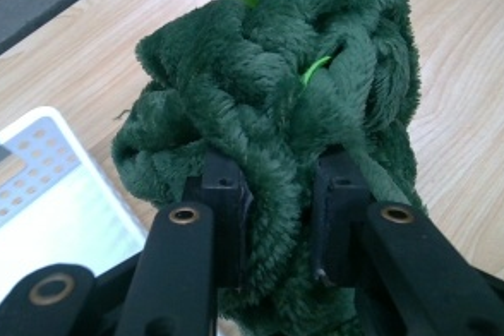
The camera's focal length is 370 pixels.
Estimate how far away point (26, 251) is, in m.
0.305
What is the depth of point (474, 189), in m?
0.278
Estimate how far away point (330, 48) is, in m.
0.086
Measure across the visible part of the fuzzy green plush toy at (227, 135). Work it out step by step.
True size ≈ 10.1 cm
Endpoints: (117, 137), (406, 133)
Size in the image = √((406 - 117)² + (137 - 133)²) = 289 px
